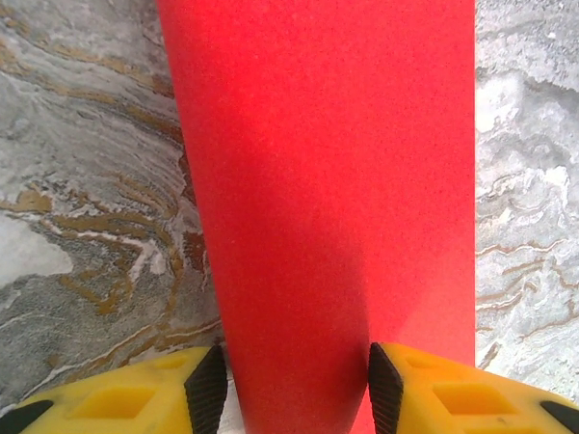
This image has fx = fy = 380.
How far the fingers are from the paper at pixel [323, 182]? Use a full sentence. From the end effector fingertips to the paper at pixel [323, 182] it is 45 mm.
